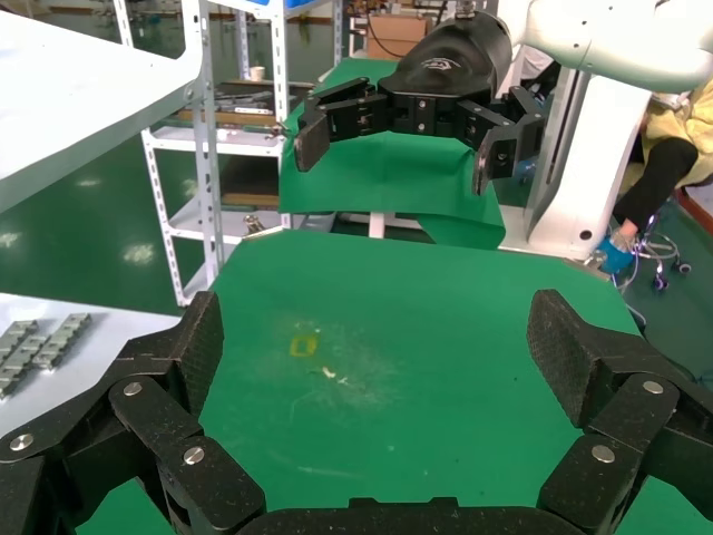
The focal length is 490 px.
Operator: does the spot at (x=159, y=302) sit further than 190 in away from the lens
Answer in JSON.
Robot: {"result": false}
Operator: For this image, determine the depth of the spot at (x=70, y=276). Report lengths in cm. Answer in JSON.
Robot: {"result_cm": 217.7}
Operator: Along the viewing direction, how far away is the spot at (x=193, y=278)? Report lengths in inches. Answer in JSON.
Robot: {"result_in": 85.0}
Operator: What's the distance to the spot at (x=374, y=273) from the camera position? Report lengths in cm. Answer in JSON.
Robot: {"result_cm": 74.3}
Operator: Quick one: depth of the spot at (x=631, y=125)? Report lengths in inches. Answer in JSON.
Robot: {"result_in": 72.9}
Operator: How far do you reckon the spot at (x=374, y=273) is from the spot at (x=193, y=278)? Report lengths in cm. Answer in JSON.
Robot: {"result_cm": 160.8}
